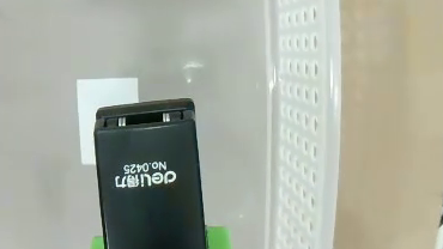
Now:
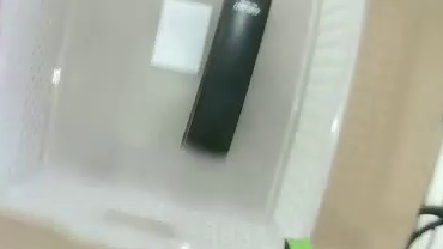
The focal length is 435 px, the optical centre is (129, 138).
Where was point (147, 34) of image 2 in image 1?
[68, 128]
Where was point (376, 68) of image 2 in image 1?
[363, 96]
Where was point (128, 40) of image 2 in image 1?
[48, 140]
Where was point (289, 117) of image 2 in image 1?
[266, 185]
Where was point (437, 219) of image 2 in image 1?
out of view
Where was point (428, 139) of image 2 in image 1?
[436, 159]
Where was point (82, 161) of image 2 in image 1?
out of view
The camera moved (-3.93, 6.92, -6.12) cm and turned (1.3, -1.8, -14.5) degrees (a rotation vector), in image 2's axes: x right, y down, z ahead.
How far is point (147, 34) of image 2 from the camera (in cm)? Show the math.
In image 1: (68, 128)
Lens distortion: small
Without the rotation = (68, 128) rotated by (-1.3, 1.8, 14.5) degrees = (85, 125)
Shift in y = 125 - 34 = 91 px
Pixels from centre = 125 - 138 = -13 px
Depth = (focal length * move down - pixels from centre * move ahead) / shift = (435 * 6.92 - (-13) * (-6.12)) / 91 = (3010.2 - 79.56) / 91 = 2930.64 / 91 = 32.2 cm
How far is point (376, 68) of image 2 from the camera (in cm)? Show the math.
In image 1: (363, 96)
Lens distortion: too large to triangulate
Depth by eye ≈ 28.9 cm
